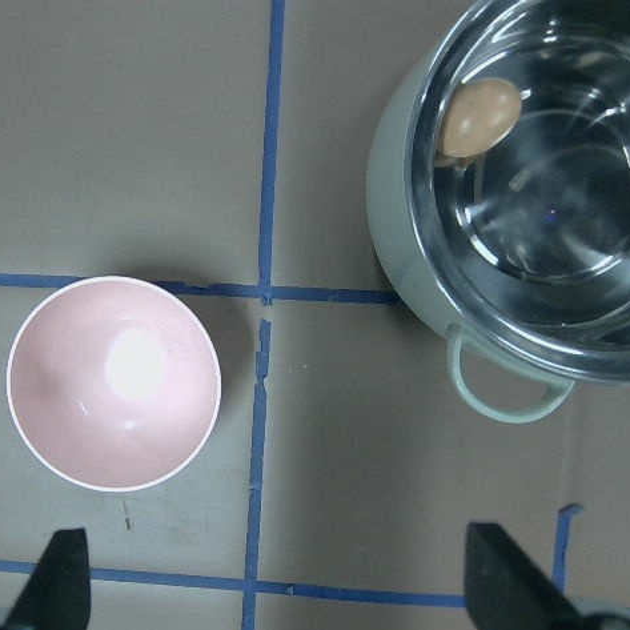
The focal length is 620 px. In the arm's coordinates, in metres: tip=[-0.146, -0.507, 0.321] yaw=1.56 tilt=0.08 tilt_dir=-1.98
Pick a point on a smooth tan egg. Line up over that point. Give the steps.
Smooth tan egg: pixel (482, 112)
Going straight down, the gripper lands at: (272, 364)
Offset right in the picture ≈ 0.132 m
Offset up in the picture ≈ 0.168 m
Picture right, in the arm's axes = (cos(yaw), sin(yaw)) = (cos(1.56), sin(1.56)) = (0.011, 1.000)
Picture up, in the arm's axes = (-sin(yaw), cos(yaw)) = (-1.000, 0.011)
Move = offset right × picture right + offset up × picture up = 0.132 × (0.011, 1.000) + 0.168 × (-1.000, 0.011) = (-0.167, 0.134) m
Goal = tip + move = (-0.146, -0.507) + (-0.167, 0.134) = (-0.313, -0.373) m
Distance to move = √((-0.167)² + 0.134²) = 0.214 m
Lined up already (within 0.02 m)? 0.214 ≥ 0.02, so no
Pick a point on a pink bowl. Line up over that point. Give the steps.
Pink bowl: pixel (116, 376)
Going straight down, the gripper lands at: (272, 364)
Offset right in the picture ≈ -0.121 m
Offset up in the picture ≈ -0.008 m
Picture right, in the arm's axes = (cos(yaw), sin(yaw)) = (cos(1.56), sin(1.56)) = (0.011, 1.000)
Picture up, in the arm's axes = (-sin(yaw), cos(yaw)) = (-1.000, 0.011)
Move = offset right × picture right + offset up × picture up = -0.121 × (0.011, 1.000) + (-0.008) × (-1.000, 0.011) = (0.007, -0.121) m
Goal = tip + move = (-0.146, -0.507) + (0.007, -0.121) = (-0.139, -0.628) m
Distance to move = √(0.007² + (-0.121)²) = 0.121 m
Lined up already (within 0.02 m)? 0.121 ≥ 0.02, so no
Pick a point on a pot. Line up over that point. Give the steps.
Pot: pixel (512, 245)
Going straight down, the gripper lands at: (272, 364)
Offset right in the picture ≈ 0.162 m
Offset up in the picture ≈ 0.087 m
Picture right, in the arm's axes = (cos(yaw), sin(yaw)) = (cos(1.56), sin(1.56)) = (0.011, 1.000)
Picture up, in the arm's axes = (-sin(yaw), cos(yaw)) = (-1.000, 0.011)
Move = offset right × picture right + offset up × picture up = 0.162 × (0.011, 1.000) + 0.087 × (-1.000, 0.011) = (-0.085, 0.163) m
Goal = tip + move = (-0.146, -0.507) + (-0.085, 0.163) = (-0.231, -0.344) m
Distance to move = √((-0.085)² + 0.163²) = 0.184 m
Lined up already (within 0.02 m)? 0.184 ≥ 0.02, so no
